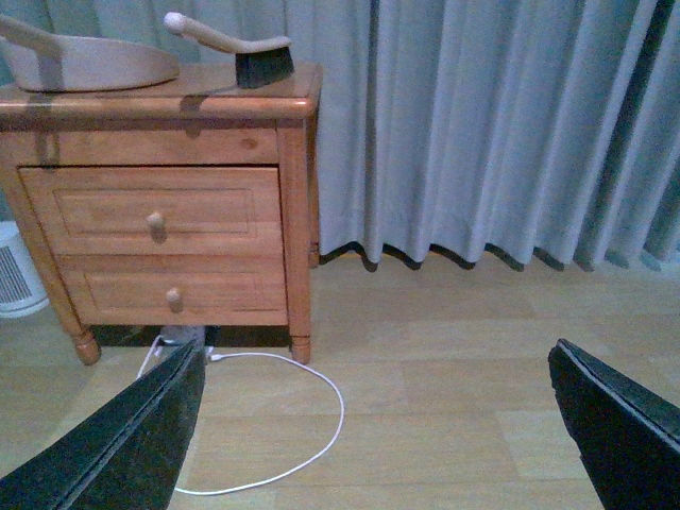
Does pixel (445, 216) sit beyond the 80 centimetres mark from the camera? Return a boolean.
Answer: true
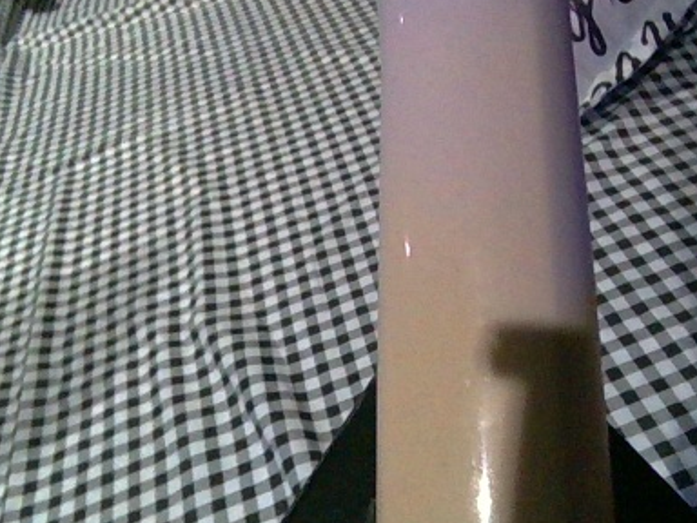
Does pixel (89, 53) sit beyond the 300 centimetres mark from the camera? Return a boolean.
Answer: false
